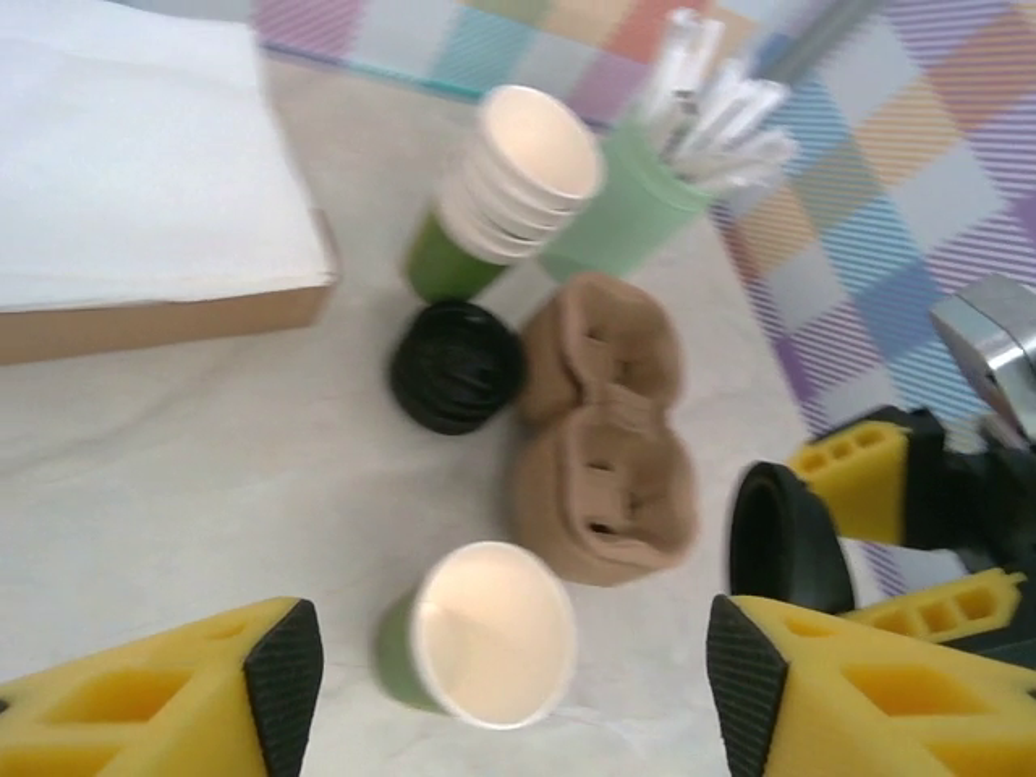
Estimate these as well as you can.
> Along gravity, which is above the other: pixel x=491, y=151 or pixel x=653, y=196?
Pixel x=491, y=151.
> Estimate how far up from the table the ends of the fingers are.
31.2 centimetres.
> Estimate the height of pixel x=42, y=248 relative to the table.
6.2 centimetres.
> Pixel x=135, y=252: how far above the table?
6.1 centimetres.
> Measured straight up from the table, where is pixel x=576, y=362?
10.4 centimetres.
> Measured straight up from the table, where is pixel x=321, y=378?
0.0 centimetres.
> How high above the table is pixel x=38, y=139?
6.2 centimetres.
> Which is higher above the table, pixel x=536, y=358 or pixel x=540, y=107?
Pixel x=540, y=107.
